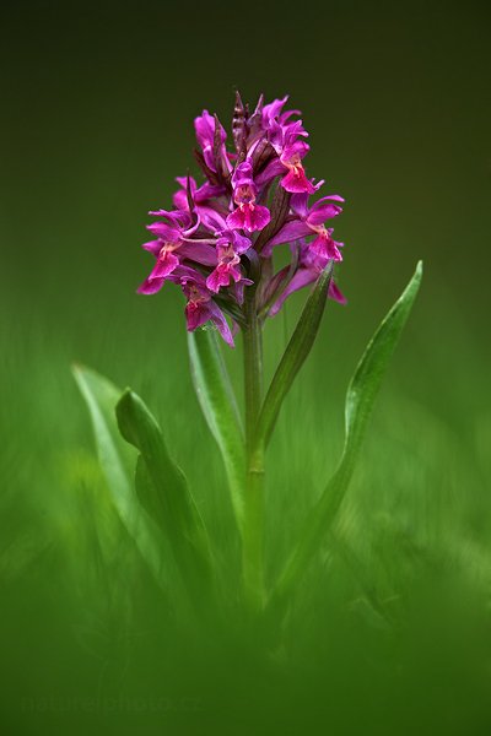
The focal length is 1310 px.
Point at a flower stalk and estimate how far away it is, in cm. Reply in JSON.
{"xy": [252, 456], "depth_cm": 39.0}
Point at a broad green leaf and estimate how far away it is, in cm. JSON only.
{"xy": [352, 436], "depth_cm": 39.0}
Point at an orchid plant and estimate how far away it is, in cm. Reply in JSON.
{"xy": [230, 307], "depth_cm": 39.3}
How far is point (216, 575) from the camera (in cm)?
37.7
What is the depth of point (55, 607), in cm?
32.0
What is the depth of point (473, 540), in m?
0.38
